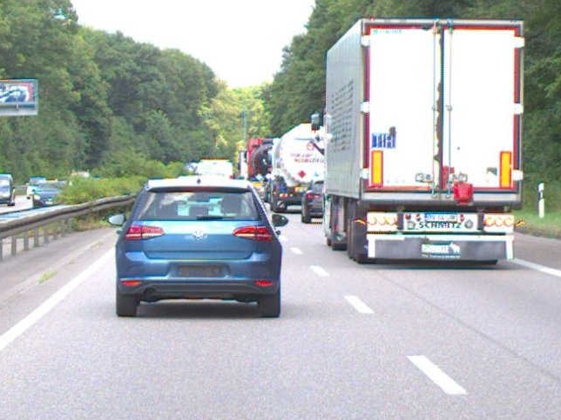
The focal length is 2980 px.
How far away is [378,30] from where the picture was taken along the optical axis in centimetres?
4659

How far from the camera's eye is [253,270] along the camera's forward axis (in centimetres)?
2947

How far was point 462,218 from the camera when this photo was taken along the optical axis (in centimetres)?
4678

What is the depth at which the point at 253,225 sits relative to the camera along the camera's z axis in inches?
1171

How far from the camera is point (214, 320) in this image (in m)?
29.6

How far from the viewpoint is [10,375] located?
2147cm

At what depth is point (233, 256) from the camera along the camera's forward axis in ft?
97.4

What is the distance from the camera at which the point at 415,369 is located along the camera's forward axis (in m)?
22.6

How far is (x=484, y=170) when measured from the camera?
46.6 m
